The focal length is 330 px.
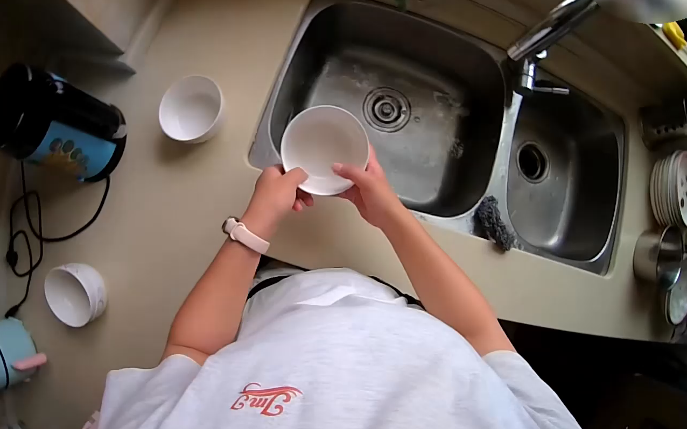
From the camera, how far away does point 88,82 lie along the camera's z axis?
21.74 inches

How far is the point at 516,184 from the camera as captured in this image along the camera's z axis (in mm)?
764

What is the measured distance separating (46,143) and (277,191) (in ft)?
1.179

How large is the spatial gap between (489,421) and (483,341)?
6.51 inches

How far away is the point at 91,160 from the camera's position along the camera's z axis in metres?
0.436

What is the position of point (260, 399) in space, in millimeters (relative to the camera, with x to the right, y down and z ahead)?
(-54, 125, 191)

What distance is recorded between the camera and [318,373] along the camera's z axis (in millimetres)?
215

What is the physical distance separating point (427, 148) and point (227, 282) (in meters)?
0.551

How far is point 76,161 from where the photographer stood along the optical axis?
1.303ft

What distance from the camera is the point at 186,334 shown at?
32.1 cm

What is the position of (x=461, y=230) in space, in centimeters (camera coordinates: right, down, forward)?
(20.8, 2.9, 55.8)

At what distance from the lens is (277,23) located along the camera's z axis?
53.4cm

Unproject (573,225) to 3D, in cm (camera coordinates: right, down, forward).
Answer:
(63.5, 4.0, 74.7)

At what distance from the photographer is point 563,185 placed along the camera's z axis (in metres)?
0.750

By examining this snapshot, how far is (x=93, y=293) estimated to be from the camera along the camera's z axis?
17.05 inches

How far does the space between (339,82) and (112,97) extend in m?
0.524
